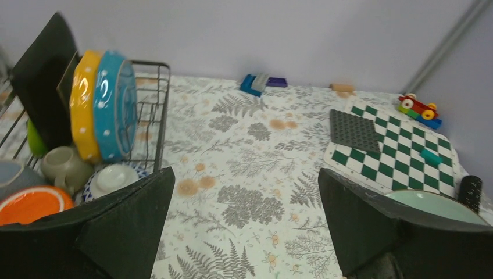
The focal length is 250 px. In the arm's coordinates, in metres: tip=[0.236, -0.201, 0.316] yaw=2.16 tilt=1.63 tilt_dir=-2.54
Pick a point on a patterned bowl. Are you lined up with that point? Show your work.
Patterned bowl: pixel (113, 177)
Going straight down, the gripper lands: below the picture
Offset right in the picture ≈ -0.161 m
Offset up in the picture ≈ 0.133 m
Picture right, in the arm's axes = (cos(yaw), sin(yaw)) = (cos(2.16), sin(2.16)) = (-0.556, 0.831)
Picture up, in the arm's axes = (-sin(yaw), cos(yaw)) = (-0.831, -0.556)
Move = offset right · picture right + offset up · picture up = -0.161 · (-0.556, 0.831) + 0.133 · (-0.831, -0.556) = (-0.021, -0.208) m
New position = tip + move = (0.236, -0.201) + (-0.021, -0.208) = (0.215, -0.409) m
Distance to move = √((-0.021)² + (-0.208)²) = 0.209 m
Lined up (within 0.02 m)? 0.209 ≥ 0.02, so no
